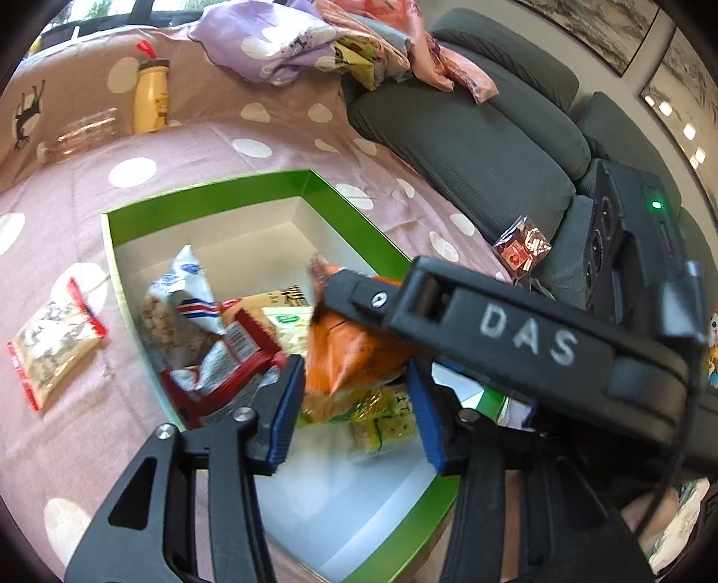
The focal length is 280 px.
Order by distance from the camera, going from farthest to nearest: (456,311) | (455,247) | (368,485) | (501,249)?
1. (501,249)
2. (455,247)
3. (368,485)
4. (456,311)

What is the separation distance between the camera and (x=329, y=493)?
15.7cm

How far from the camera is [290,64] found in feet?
1.392

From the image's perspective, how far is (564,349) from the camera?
0.141 ft

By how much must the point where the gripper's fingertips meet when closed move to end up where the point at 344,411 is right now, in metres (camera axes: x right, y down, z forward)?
(-0.009, 0.040, 0.033)

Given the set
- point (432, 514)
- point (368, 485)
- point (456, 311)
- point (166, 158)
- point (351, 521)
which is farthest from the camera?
point (166, 158)

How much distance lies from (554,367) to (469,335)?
0.020m

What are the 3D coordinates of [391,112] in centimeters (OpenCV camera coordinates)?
(9.1, -52.1, 66.8)

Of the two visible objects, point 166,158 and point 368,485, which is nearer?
point 368,485

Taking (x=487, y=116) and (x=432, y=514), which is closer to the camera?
(x=432, y=514)

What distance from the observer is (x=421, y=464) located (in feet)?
0.661

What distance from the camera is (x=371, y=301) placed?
0.317ft

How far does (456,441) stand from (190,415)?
15.0cm

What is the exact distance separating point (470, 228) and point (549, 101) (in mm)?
634

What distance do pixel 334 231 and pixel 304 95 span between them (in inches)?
21.49

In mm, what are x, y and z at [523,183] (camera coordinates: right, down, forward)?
(448, -301, 616)

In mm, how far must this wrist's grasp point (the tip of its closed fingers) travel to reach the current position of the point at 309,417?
58

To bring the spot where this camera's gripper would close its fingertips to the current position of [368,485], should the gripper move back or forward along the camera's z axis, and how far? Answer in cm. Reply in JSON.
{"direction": "forward", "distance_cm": 4.2}

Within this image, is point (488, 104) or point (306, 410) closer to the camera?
point (306, 410)

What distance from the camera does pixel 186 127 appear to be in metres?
0.356

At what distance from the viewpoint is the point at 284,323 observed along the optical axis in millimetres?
182

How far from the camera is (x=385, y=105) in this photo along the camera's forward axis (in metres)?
0.671

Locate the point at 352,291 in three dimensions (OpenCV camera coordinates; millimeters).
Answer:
(-3, -1, 104)

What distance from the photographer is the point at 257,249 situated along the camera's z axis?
0.268 m

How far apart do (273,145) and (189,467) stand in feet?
1.656

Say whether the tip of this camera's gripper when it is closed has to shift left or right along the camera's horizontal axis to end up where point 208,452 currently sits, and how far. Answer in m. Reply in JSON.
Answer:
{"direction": "left", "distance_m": 0.048}
